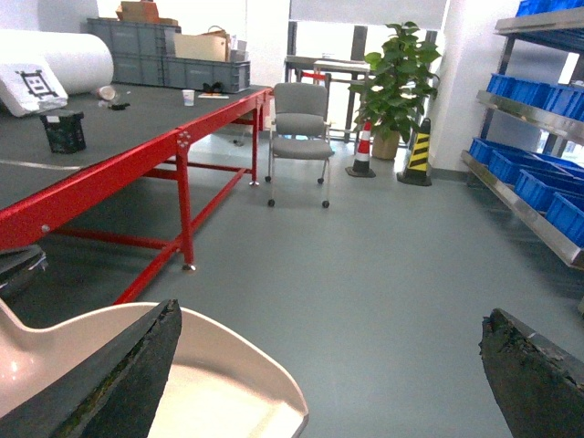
<question>Estimate how far from the lens the spot at column 511, row 415 is. Measure in meters.</question>
<answer>approximately 0.1 m</answer>
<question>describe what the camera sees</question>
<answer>A workshop-like room with a grey floor, a long red-framed table with a dark top on the left, a grey chair and a potted plant toward the back, blue bins on shelves on the right, and dark gripper fingers at the bottom near a pale curved object.</answer>
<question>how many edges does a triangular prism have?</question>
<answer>A triangular prism has nine edges.</answer>
<question>Is the spot at column 170, row 251 or is the tray at column 228, row 383 the farther one from the camera?</question>
<answer>the spot at column 170, row 251</answer>
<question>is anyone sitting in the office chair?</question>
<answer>No, the chair is empty.</answer>
<question>Now determine: the spot at column 529, row 196 or the spot at column 16, row 91, which is farther from the camera?</question>
<answer>the spot at column 529, row 196</answer>
